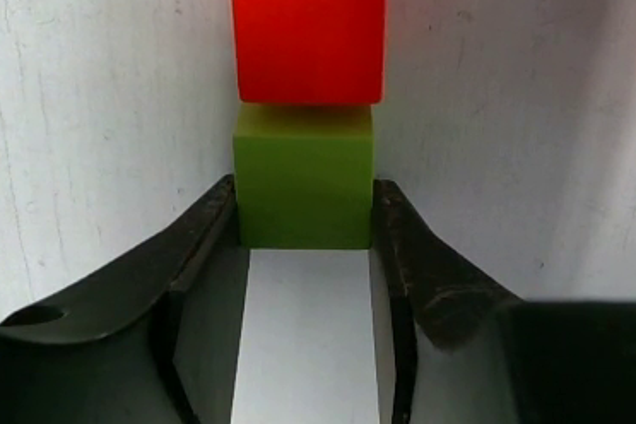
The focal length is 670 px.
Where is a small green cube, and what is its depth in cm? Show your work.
Location: (303, 159)
Edge pixels: (236, 176), (371, 178)
Size in the image = sqrt((371 - 236)^2 + (178 - 176)^2) = 135 px
True size ≈ 2.5 cm
Distance from the camera = focal length * true size / size in the image = 670 * 2.5 / 135 = 12.4 cm
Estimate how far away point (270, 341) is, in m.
0.172
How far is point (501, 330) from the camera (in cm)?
3.9
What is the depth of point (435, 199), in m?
0.151
